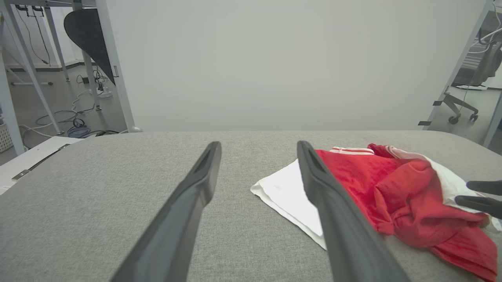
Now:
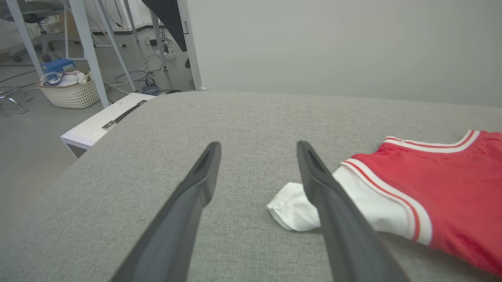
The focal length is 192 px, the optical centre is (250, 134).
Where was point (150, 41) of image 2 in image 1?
[83, 79]
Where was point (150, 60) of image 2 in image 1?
[81, 99]
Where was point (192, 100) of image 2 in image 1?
[116, 143]
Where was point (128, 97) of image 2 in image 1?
[49, 141]
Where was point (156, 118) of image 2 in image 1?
[72, 164]
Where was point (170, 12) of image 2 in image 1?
[103, 53]
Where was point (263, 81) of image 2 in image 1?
[198, 119]
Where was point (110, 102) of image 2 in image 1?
[27, 147]
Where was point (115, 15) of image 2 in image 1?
[40, 51]
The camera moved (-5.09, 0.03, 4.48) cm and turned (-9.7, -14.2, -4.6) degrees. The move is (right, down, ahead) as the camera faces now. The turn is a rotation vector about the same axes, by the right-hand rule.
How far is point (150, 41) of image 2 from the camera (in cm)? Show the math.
Match in image 1: (83, 79)
Lens distortion: too large to triangulate
Depth ~ 216.7 cm
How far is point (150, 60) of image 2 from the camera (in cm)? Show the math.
Match in image 1: (81, 99)
Lens distortion: too large to triangulate
Depth ~ 173.3 cm
